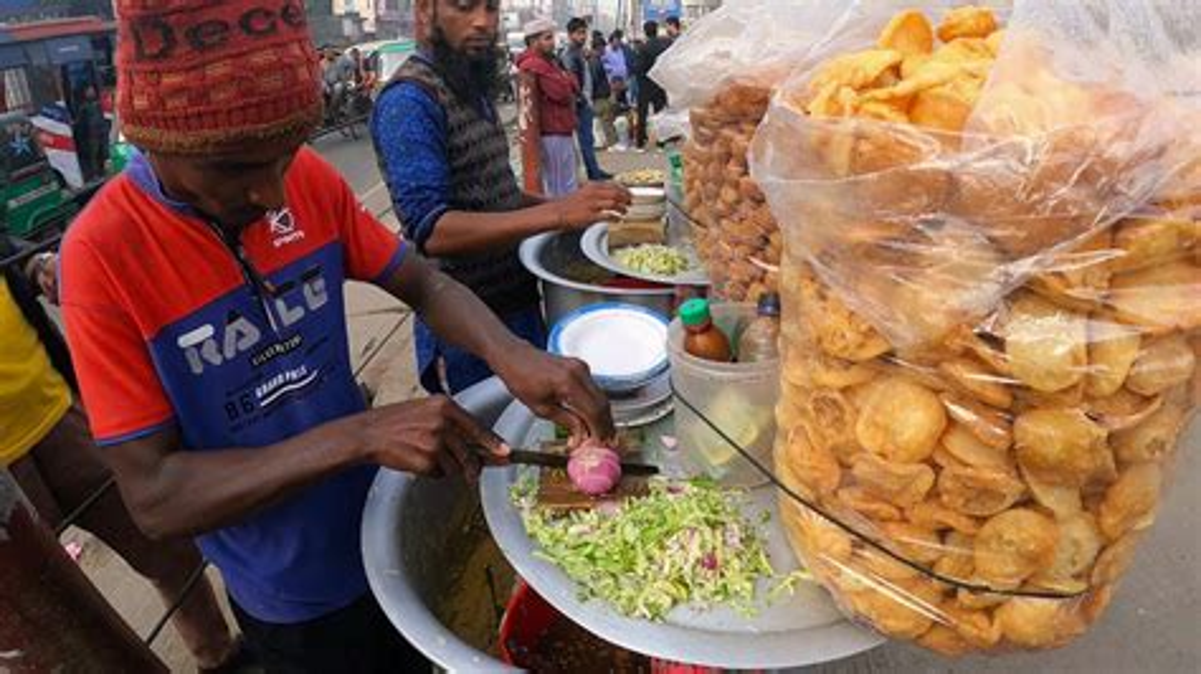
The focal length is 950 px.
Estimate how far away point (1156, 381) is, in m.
0.855
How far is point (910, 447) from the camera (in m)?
0.888
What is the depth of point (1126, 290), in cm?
85.3
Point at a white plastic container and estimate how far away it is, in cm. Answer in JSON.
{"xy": [725, 404], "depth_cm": 114.6}
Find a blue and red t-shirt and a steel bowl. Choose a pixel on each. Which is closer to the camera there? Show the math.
Blue and red t-shirt: at (234, 356), depth ≈ 113.6 cm
Steel bowl: at (581, 279), depth ≈ 206.7 cm
Comparison: 113.6 < 206.7
Answer: blue and red t-shirt
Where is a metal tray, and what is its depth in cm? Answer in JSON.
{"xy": [611, 264], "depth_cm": 190.7}
